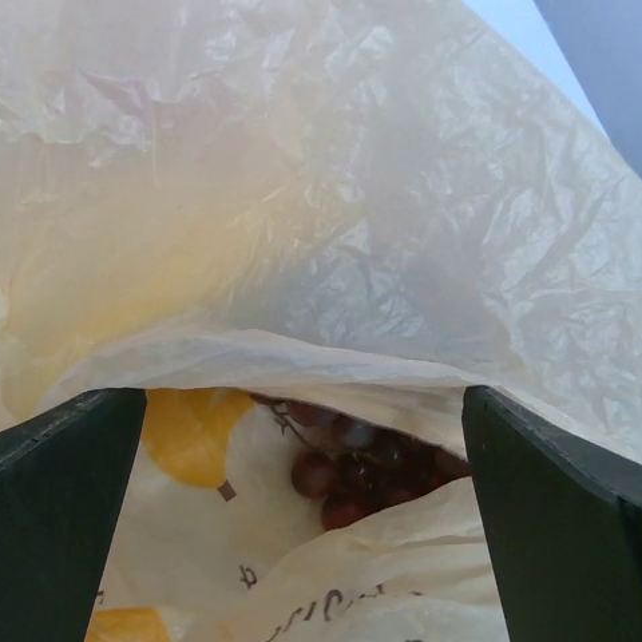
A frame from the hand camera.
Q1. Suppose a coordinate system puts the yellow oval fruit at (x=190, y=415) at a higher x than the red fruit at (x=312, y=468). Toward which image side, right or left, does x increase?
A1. Left.

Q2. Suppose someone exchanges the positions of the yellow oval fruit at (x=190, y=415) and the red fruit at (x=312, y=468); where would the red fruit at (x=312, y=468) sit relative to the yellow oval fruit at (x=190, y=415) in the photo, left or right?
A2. Left.

